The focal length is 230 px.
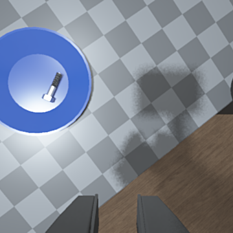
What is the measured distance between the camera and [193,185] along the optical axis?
132.1cm

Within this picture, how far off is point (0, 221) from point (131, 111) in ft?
0.852

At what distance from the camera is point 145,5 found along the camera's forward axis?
38.3cm

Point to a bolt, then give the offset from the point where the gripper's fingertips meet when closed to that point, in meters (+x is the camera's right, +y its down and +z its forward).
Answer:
(52, 88), offset (-0.094, -0.079, 0.248)

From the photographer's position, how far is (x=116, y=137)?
1.239 ft

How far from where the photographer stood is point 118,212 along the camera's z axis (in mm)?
1251

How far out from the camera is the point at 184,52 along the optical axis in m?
0.396

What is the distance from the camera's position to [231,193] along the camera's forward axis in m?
1.362

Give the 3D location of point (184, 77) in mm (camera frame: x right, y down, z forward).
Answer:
(115, -67, 396)

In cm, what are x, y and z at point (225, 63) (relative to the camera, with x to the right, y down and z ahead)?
(19.2, -9.4, 40.9)

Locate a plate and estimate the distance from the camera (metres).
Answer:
(31, 77), 0.351 metres

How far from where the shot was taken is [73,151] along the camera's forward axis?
0.367 meters

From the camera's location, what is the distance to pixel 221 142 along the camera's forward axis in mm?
1347
